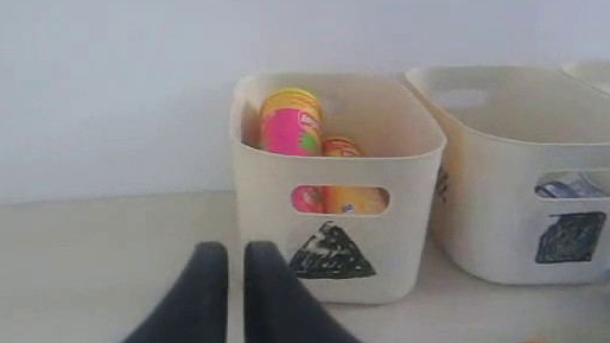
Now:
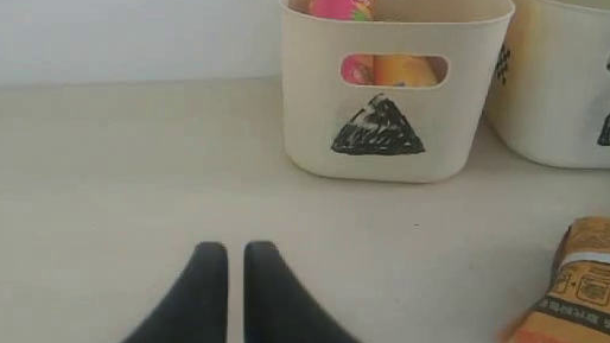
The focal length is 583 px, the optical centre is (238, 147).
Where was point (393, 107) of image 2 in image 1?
[342, 233]
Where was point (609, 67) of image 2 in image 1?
[537, 190]
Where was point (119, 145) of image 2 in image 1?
[73, 270]
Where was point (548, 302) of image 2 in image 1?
out of view
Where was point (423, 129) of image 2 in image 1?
[372, 254]
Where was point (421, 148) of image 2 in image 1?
[372, 272]
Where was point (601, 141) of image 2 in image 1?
[538, 259]
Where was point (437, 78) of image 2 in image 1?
[381, 205]
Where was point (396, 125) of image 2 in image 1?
[347, 249]
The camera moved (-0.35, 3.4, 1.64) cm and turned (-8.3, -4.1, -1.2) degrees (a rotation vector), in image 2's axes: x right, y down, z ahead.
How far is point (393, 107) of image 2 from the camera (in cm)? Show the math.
Same point in image 1: (342, 233)
Lens distortion: small
Corrected for the turn = (342, 233) rotated by (8.3, 4.1, 1.2) degrees = (383, 151)
Parallax in y = 151 - 107 = 44 px
Pixels from centre = 151 - 147 = 4 px
Depth = (focal length × move down - pixels from centre × move ahead) / parallax = (583 × 3.4 - 4 × 1.64) / 44 = (1982.2 - 6.56) / 44 = 1975.64 / 44 = 44.9 cm
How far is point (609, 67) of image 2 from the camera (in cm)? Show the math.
Same point in image 1: (537, 190)
Lens distortion: small
Corrected for the turn = (537, 190) rotated by (8.3, 4.1, 1.2) degrees = (591, 112)
Parallax in y = 112 - 67 = 45 px
Pixels from centre = 112 - 147 = -35 px
Depth = (focal length × move down - pixels from centre × move ahead) / parallax = (583 × 3.4 - (-35) × 1.64) / 45 = (1982.2 - (-57.4)) / 45 = 2039.6 / 45 = 45.3 cm
